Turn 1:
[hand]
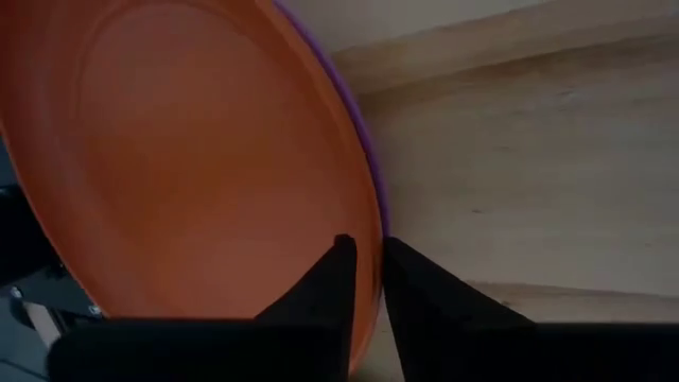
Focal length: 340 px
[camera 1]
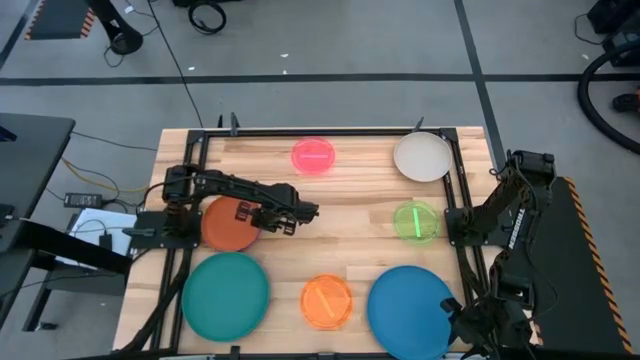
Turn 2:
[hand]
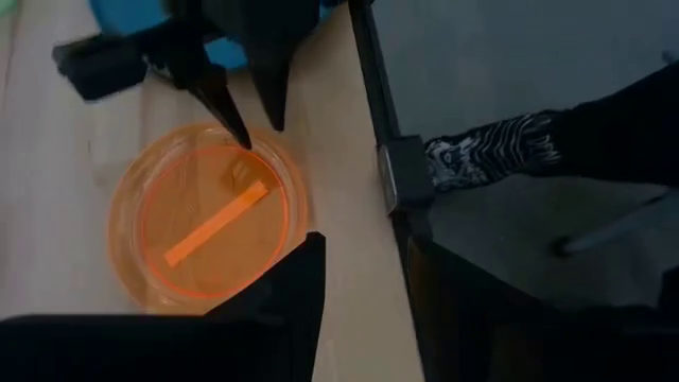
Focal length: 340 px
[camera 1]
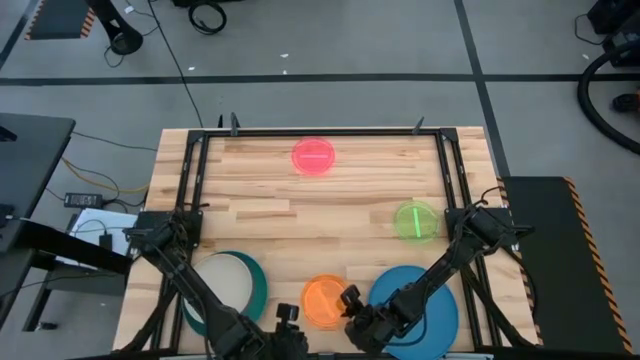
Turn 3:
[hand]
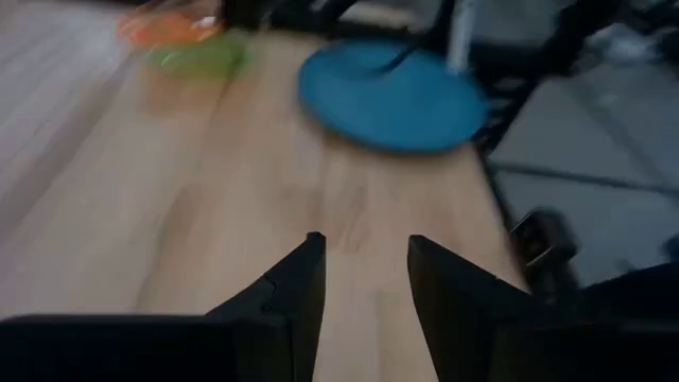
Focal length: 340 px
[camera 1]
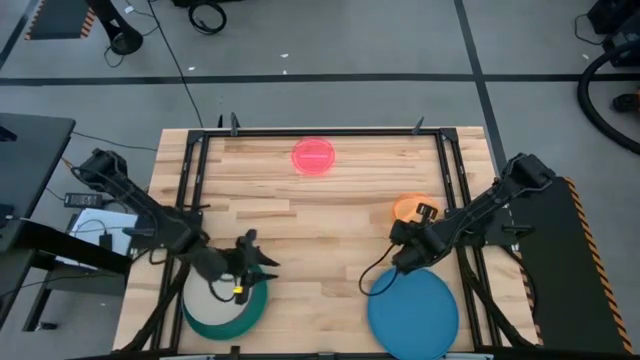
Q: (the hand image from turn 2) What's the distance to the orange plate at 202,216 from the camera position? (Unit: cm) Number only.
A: 25.7
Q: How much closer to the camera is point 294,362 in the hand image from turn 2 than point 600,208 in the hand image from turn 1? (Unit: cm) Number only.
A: 3.5
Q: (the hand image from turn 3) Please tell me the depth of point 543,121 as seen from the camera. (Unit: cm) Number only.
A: 222.9
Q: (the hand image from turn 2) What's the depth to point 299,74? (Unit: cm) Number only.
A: 28.2
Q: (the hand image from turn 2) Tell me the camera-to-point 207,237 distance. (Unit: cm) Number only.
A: 25.3
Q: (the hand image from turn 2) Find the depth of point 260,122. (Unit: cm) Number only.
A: 27.4
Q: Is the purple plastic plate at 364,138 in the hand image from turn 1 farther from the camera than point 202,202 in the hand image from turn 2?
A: No
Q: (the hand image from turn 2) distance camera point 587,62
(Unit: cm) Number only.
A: 102.7
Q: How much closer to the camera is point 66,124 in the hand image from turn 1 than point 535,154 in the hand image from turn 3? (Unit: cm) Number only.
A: 180.0
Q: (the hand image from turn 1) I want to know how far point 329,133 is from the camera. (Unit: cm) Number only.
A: 11.2
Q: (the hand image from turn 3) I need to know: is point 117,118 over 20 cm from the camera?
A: Yes
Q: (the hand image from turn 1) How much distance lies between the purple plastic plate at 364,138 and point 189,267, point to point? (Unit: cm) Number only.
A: 11.4
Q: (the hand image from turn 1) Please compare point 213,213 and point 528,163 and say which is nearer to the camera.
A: point 528,163
